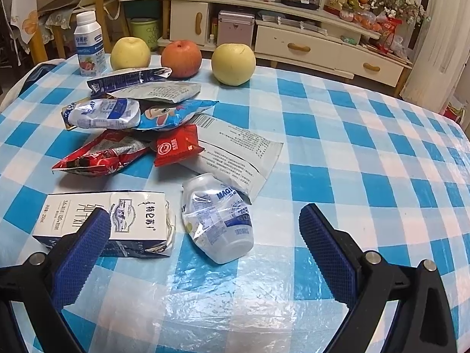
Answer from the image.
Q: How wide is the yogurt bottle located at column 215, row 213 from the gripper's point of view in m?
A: 0.061 m
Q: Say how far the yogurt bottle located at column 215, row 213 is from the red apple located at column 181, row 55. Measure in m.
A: 0.287 m
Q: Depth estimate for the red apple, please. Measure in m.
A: 0.392 m
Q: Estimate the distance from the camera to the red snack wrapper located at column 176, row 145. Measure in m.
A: 0.242 m
